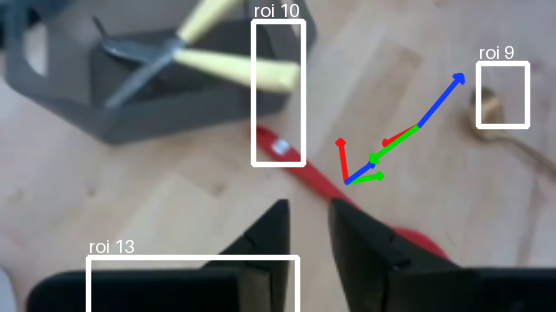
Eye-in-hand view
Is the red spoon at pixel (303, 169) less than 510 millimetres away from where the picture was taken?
yes
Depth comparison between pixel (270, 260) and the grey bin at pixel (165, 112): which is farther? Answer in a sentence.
It's the grey bin at pixel (165, 112).
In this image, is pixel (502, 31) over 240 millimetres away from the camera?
yes
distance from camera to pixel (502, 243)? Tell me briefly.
Estimated at 233 millimetres.
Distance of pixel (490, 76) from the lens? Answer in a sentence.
Pixel (490, 76) sits about 307 millimetres away.
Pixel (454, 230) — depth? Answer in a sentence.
That's 234 millimetres.
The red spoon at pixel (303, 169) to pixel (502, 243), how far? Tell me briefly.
Approximately 178 millimetres.
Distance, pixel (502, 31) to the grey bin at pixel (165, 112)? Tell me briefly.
About 397 millimetres.
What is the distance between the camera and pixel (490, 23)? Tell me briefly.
Depth: 341 millimetres.
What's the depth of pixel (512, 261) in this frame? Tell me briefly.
Estimated at 228 millimetres.
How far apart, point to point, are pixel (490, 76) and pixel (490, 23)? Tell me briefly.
Roughly 86 millimetres in a straight line.
